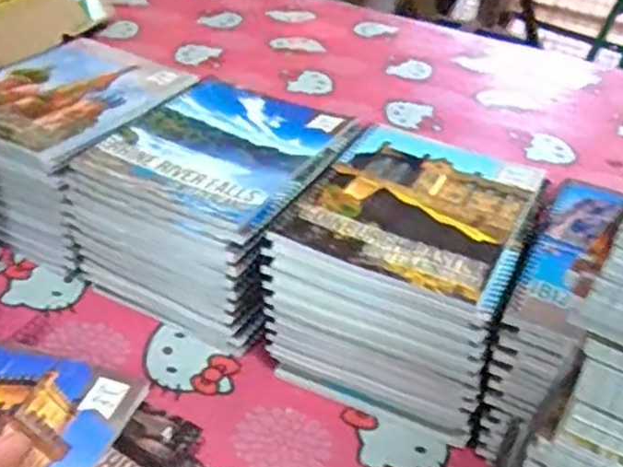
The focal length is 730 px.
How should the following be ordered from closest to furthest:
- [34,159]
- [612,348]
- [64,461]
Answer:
[612,348], [64,461], [34,159]

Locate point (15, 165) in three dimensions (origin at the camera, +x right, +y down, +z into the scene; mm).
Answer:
(-230, -52, 560)

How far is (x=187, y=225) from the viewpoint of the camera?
513mm

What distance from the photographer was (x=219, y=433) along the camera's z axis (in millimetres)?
488

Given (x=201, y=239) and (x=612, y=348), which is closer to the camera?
(x=612, y=348)

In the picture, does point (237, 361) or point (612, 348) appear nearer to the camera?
point (612, 348)

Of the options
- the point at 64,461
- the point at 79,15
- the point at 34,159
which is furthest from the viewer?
the point at 79,15

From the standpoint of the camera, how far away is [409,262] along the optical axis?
1.568 ft

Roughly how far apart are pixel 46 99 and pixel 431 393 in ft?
1.322

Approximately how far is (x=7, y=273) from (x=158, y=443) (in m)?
0.250

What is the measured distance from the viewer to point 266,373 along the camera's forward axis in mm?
543

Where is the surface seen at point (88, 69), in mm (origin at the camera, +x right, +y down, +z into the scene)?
(-207, -151, 680)

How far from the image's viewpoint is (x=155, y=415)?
0.476 m

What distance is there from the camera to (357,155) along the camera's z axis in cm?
59.2

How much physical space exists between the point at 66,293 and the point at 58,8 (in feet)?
1.799

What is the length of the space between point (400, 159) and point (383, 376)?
17.9cm

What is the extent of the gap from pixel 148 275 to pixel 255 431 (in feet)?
0.498

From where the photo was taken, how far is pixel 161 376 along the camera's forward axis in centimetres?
53.2

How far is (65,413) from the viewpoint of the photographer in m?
0.453

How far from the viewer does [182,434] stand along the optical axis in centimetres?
47.2

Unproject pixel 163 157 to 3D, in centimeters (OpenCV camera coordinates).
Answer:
(-11.4, -5.8, 56.1)

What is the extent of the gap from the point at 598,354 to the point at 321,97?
741 millimetres

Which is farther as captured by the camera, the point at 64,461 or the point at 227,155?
the point at 227,155
